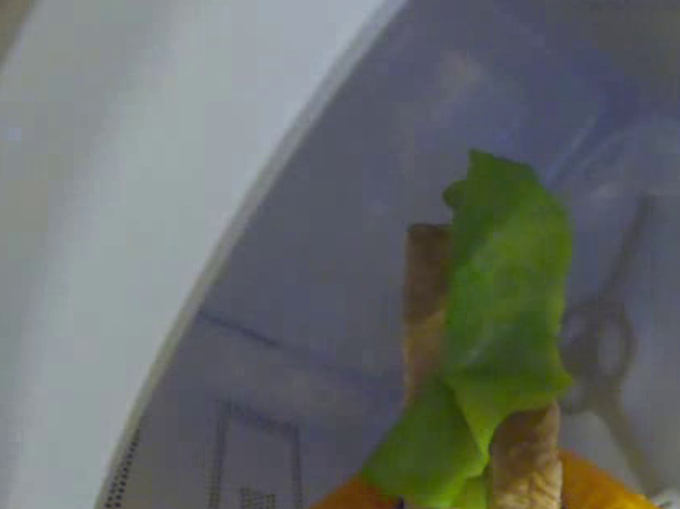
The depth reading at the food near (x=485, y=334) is 106 mm.
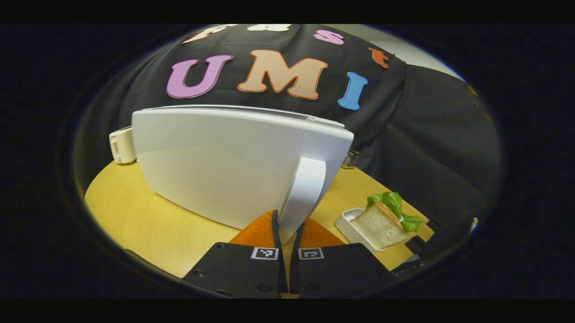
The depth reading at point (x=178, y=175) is 143 mm.
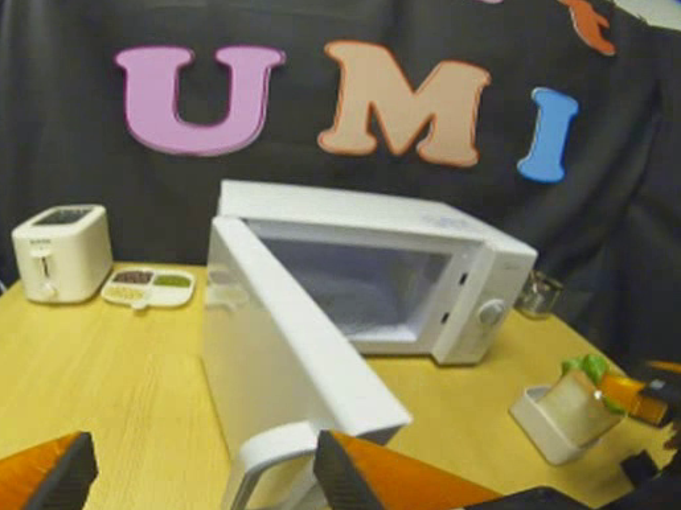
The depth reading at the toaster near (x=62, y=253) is 532 mm.
